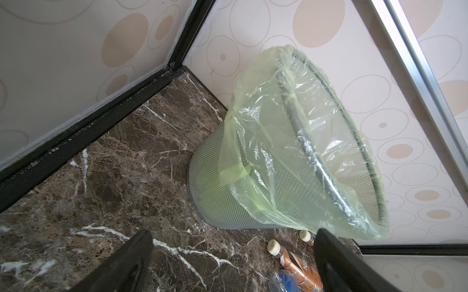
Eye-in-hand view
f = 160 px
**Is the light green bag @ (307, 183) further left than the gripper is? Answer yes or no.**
no

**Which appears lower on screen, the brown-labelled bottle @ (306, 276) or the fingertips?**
the brown-labelled bottle @ (306, 276)

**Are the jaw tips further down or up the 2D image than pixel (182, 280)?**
up

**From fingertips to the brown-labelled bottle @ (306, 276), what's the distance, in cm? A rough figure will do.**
45 centimetres

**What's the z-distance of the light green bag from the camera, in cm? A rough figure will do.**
15 centimetres

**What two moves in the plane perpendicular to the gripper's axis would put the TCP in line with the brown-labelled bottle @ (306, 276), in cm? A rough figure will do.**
right 19 centimetres, down 37 centimetres

